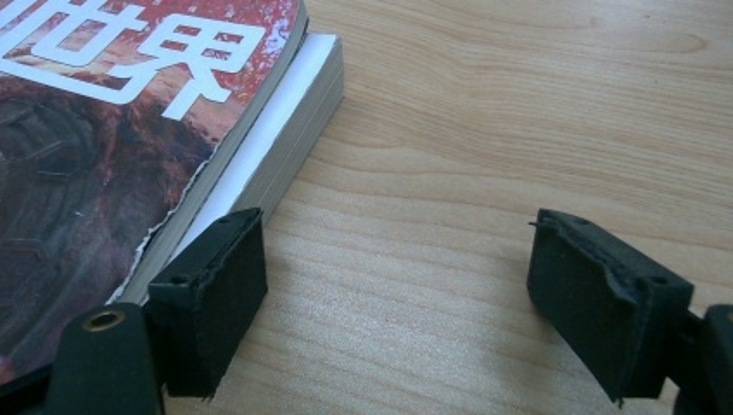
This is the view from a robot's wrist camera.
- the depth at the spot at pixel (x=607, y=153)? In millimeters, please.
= 126
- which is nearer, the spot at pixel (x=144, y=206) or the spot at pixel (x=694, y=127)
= spot at pixel (x=144, y=206)
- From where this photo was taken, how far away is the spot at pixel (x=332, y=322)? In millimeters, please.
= 99
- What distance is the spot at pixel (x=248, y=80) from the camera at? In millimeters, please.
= 106
